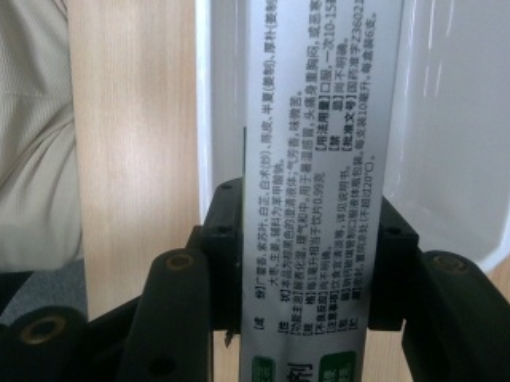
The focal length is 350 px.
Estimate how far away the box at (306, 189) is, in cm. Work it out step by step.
Physical size ≈ 2.8 cm
Edges: (243, 188), (382, 192)
Apparent size = sqrt((382 - 243)^2 + (192 - 188)^2) = 139 px
Distance from the camera = focal length * physical size / apparent size = 350 * 2.8 / 139 = 7.1 cm
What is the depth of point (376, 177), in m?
0.070
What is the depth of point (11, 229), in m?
0.341
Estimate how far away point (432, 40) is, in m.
0.295
